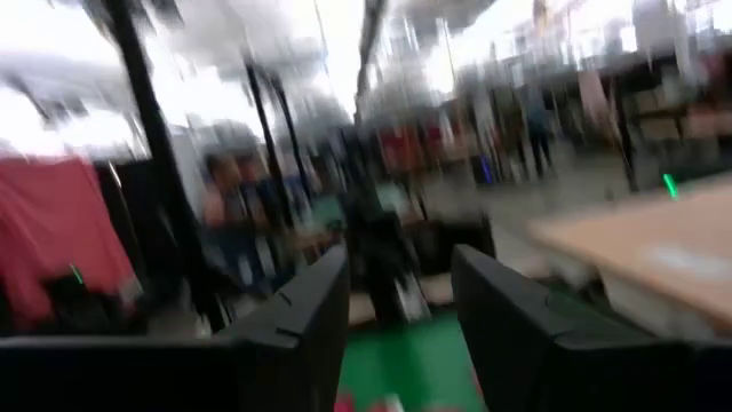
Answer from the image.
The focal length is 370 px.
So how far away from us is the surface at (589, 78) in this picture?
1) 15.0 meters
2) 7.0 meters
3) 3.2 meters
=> 3
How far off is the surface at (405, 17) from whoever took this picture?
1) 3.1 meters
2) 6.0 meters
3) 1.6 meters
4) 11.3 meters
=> 1
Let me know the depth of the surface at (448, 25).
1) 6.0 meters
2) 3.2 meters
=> 2
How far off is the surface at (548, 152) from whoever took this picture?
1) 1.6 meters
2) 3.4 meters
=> 2
